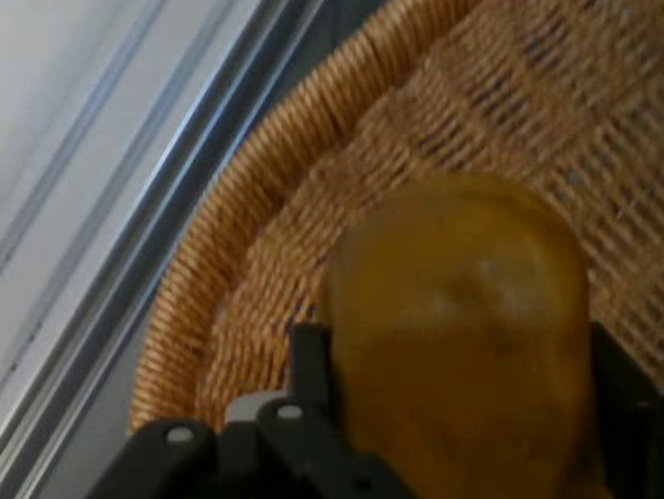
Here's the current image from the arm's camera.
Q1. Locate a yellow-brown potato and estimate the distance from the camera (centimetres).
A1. (x=461, y=333), 16.0 cm

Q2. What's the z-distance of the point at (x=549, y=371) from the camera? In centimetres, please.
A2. 16.0 cm

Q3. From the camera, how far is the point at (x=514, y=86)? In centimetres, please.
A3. 28.3 cm

